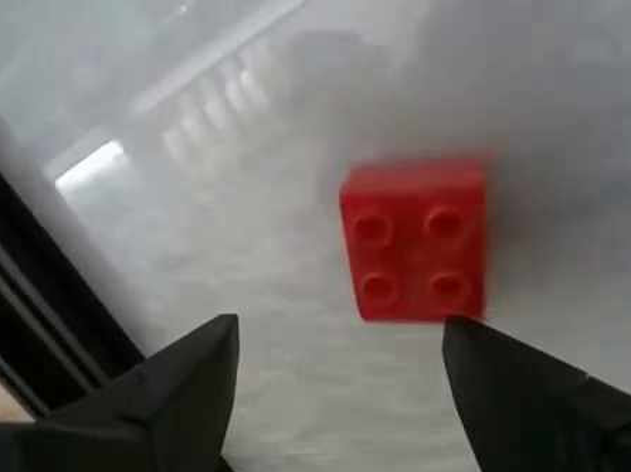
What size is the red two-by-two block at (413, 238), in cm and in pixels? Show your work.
Physical span ≈ 4.2 cm
Edge pixels: (413, 160), (413, 322)
Apparent span = 322 − 160 = 162 px
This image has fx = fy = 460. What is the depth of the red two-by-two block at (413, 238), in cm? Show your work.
Depth = focal length × physical span / apparent span = 460 × 4.2 / 162 = 11.9 cm
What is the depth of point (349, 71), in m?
0.117
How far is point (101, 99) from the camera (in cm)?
14.6
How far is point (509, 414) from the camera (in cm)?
7.6
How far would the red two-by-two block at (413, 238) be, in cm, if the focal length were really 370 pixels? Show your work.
Depth = focal length × physical span / apparent span = 370 × 4.2 / 162 = 9.6 cm
